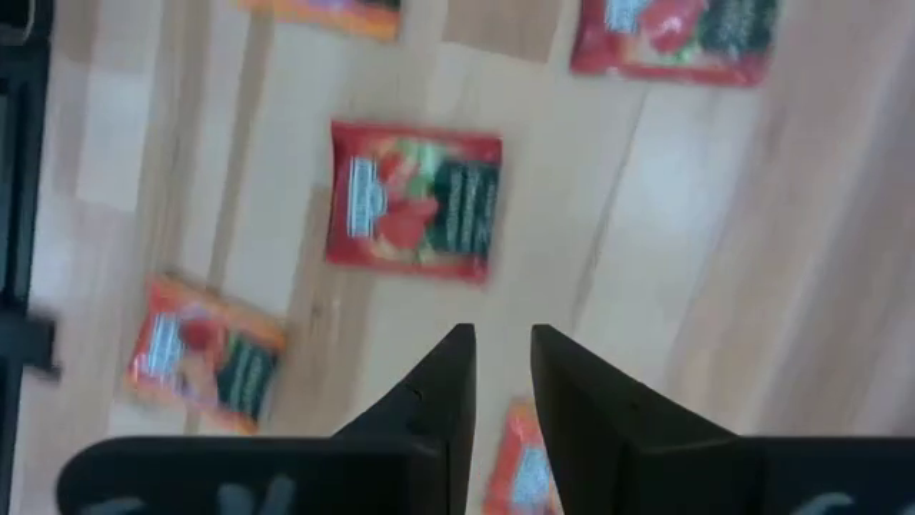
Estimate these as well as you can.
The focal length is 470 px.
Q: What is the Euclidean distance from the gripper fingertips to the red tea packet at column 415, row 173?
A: 4.5 inches
